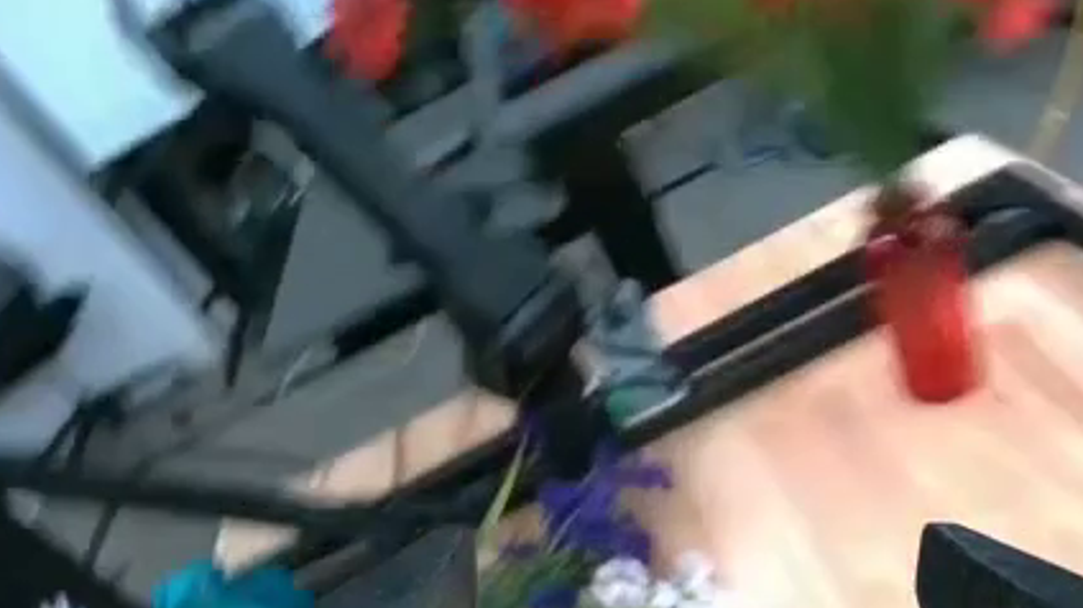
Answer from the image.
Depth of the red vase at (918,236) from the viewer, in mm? approx. 450 mm
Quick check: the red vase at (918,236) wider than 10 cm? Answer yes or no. no
